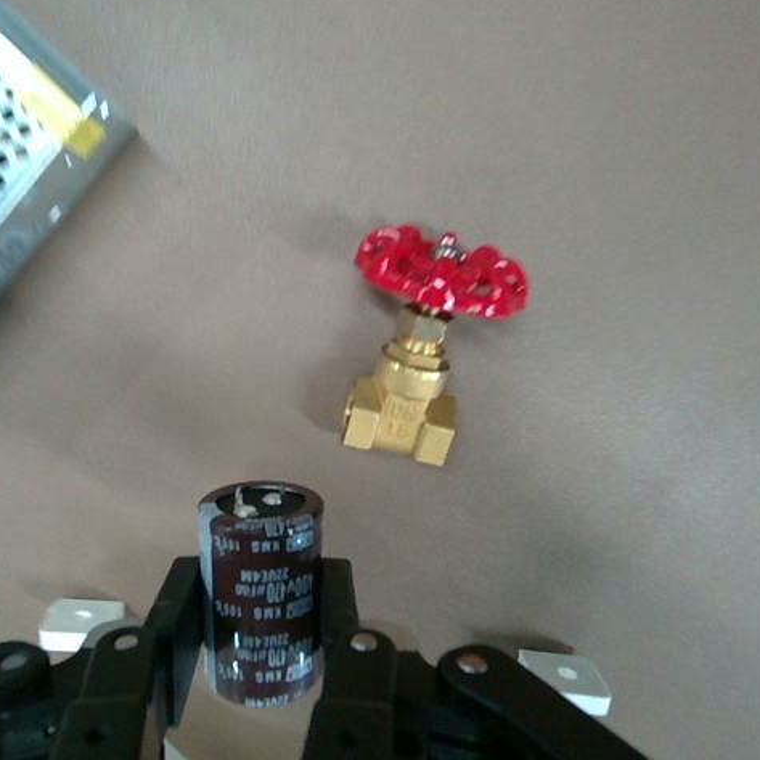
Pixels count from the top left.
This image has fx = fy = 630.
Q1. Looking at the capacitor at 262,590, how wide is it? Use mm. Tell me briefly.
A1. Edge to edge, the capacitor at 262,590 spans 26 mm.

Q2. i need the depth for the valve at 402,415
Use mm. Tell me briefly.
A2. The camera sees the valve at 402,415 at a depth of 200 mm.

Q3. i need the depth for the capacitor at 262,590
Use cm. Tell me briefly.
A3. Measured from the camera, the capacitor at 262,590 is 13.7 cm away.

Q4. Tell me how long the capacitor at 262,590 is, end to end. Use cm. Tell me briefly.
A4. In real life, the capacitor at 262,590 is about 5.2 cm long.

